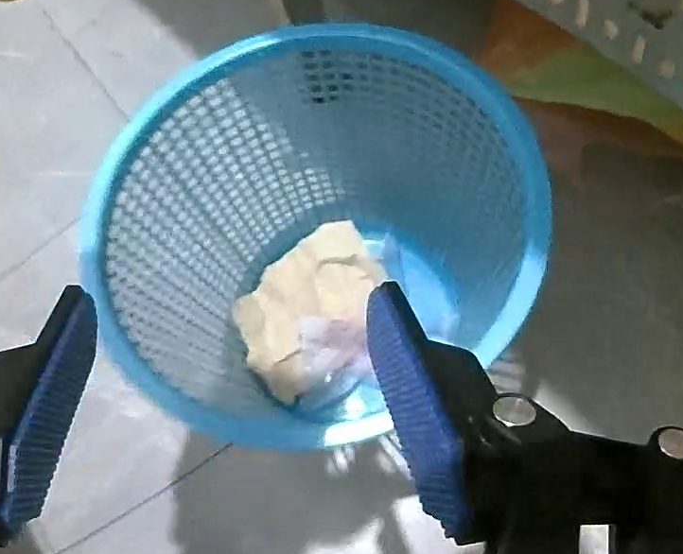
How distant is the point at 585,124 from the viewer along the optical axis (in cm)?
51.0

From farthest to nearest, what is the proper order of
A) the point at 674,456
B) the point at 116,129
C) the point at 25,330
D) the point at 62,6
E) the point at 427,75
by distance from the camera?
the point at 62,6
the point at 116,129
the point at 25,330
the point at 427,75
the point at 674,456

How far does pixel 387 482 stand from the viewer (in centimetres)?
44.7

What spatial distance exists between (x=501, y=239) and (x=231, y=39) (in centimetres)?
46.7

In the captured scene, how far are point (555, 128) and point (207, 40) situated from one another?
43.1 centimetres

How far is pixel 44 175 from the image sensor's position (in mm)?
611

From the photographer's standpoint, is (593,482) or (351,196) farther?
(351,196)

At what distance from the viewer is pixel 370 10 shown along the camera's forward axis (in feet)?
2.021

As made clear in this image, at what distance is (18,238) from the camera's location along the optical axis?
1.903 ft

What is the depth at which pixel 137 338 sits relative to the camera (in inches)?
11.96

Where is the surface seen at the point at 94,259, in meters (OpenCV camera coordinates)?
(-0.133, -0.007, 0.297)

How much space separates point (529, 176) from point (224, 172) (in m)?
0.225

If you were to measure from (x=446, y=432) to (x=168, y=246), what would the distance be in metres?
0.317

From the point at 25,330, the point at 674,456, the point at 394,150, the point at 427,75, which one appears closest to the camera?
the point at 674,456

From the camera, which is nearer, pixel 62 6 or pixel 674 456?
pixel 674 456

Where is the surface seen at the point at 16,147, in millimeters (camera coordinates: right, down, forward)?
(-406, -153, 637)

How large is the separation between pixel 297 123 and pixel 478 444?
39.1 centimetres

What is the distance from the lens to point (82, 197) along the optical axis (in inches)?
23.34

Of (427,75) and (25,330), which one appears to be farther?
(25,330)

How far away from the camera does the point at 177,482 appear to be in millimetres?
464

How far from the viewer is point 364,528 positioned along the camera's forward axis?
434 millimetres

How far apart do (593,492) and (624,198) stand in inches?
18.49

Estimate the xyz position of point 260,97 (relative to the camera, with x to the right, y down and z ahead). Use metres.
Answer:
(-0.058, -0.130, 0.407)
